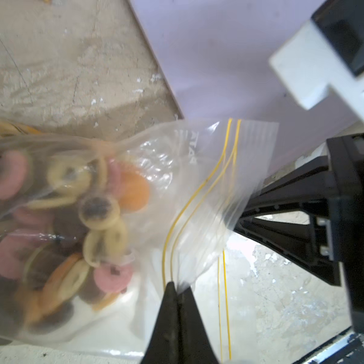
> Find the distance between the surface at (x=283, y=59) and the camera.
92 millimeters.
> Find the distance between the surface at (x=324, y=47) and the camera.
83 millimeters.
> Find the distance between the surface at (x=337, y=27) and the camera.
80 millimeters.
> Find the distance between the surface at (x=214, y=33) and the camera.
206 millimeters.
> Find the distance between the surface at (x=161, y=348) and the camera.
61 millimeters.
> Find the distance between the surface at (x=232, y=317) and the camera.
208 millimeters.
